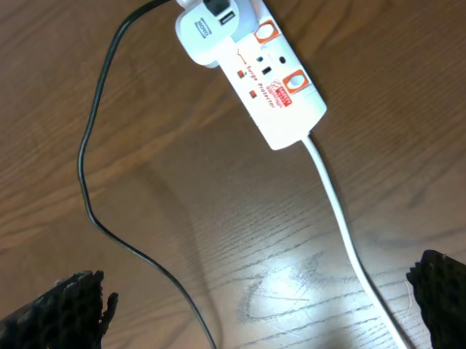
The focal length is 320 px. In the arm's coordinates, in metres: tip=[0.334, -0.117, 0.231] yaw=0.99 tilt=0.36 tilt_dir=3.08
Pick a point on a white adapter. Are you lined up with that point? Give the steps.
White adapter: at (228, 32)
Spot straight below the gripper: (290, 180)
Offset right in the image ≈ -0.049 m
Offset up in the image ≈ 0.132 m
Image right, in the arm's axes = (cos(yaw), sin(yaw)) = (cos(0.99), sin(0.99)) = (0.549, 0.836)
Image up, in the arm's axes = (-sin(yaw), cos(yaw)) = (-0.836, 0.549)
Move = offset right · image right + offset up · image up = -0.049 · (0.549, 0.836) + 0.132 · (-0.836, 0.549) = (-0.137, 0.032) m
Target = tip + move = (0.334, -0.117) + (-0.137, 0.032) = (0.197, -0.085) m
Length of the move = √((-0.137)² + 0.032²) = 0.141 m
Lined up (within 0.02 m)? 0.141 ≥ 0.02, so no
